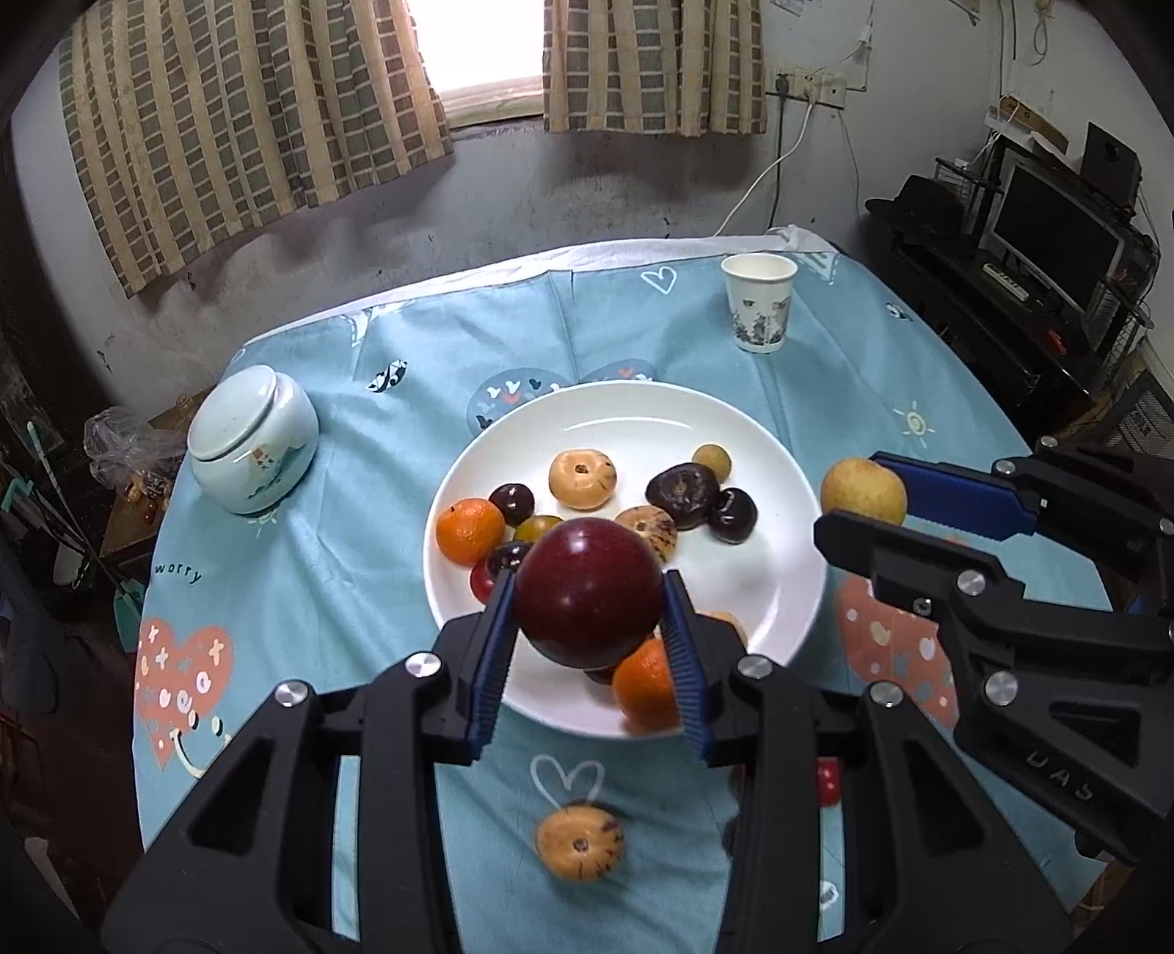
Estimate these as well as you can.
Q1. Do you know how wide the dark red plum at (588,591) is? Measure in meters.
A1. 0.038 meters.

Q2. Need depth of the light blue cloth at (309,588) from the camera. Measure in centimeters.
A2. 28.0 centimeters.

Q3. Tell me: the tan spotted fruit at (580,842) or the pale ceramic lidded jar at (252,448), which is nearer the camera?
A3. The tan spotted fruit.

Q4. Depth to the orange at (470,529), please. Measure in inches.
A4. 10.2 inches.

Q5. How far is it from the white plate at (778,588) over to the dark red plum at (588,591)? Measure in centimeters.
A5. 20.7 centimeters.

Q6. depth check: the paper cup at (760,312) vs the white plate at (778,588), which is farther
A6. The paper cup.

